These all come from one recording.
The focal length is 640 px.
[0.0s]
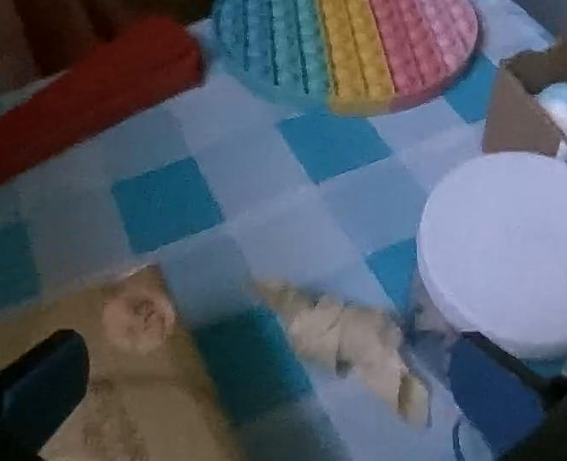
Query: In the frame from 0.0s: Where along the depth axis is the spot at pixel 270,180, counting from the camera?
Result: 36.7cm or so.
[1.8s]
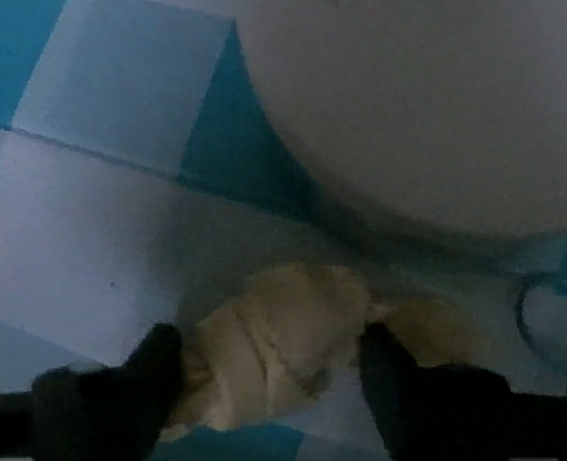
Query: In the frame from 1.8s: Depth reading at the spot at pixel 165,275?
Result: Its depth is about 17.4cm.
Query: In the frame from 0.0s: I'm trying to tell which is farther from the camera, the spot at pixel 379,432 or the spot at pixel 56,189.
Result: The spot at pixel 56,189 is the farther one.
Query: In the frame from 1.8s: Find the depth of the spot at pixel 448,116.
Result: About 10.6cm.
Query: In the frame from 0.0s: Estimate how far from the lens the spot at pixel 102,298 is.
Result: Somewhere near 25.4cm.
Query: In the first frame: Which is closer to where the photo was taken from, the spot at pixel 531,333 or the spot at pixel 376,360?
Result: The spot at pixel 531,333, it seems.
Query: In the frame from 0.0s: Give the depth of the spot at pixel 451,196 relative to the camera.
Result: The depth is 26.5cm.
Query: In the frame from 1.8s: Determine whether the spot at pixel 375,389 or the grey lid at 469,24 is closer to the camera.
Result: The grey lid at 469,24 is closer to the camera.
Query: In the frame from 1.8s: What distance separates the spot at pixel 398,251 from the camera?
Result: Its depth is about 16.4cm.
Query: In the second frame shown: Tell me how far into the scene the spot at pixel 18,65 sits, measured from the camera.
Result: Close to 18.6cm.
